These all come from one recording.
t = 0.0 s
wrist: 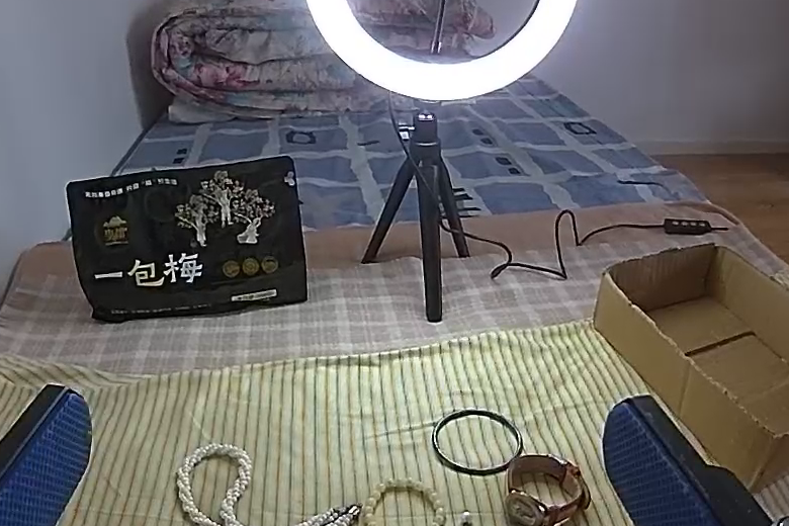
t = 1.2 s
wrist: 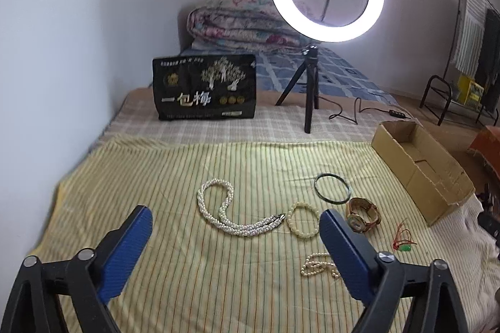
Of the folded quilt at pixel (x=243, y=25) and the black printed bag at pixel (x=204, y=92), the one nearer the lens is the black printed bag.
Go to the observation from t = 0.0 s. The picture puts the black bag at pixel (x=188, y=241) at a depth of 612 mm.
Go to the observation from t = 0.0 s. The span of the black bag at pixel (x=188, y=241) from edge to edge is 149 mm.
